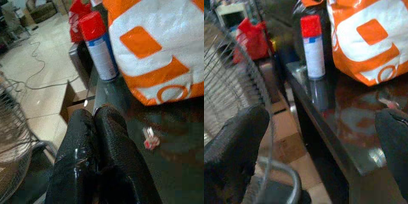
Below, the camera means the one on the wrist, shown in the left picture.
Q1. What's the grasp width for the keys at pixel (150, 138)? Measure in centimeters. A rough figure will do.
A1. 2

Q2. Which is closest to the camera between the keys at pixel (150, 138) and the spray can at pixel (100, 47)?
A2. keys

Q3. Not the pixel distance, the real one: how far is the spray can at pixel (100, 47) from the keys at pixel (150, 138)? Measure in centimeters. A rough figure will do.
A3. 26

